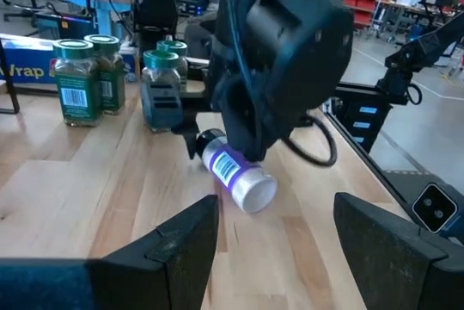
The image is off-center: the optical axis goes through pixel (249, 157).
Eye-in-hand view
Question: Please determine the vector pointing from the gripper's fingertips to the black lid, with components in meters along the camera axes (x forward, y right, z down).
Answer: 0.217, -0.056, -0.046

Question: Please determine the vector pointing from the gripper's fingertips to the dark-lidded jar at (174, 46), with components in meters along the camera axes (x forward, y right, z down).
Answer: 0.301, -0.119, -0.182

